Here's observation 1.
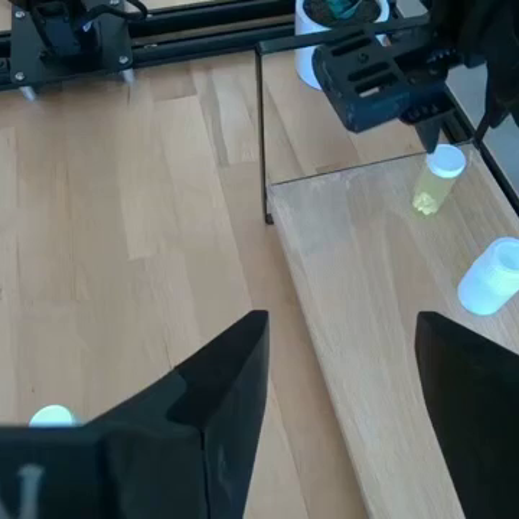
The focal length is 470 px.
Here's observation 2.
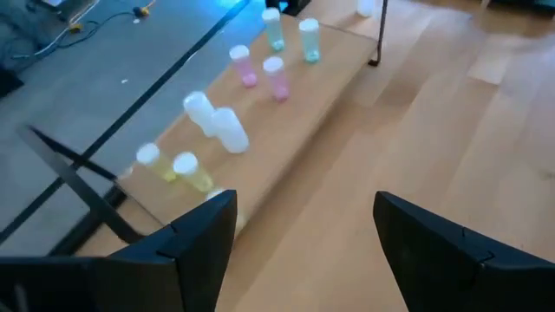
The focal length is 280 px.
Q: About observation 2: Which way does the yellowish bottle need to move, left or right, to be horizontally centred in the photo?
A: right
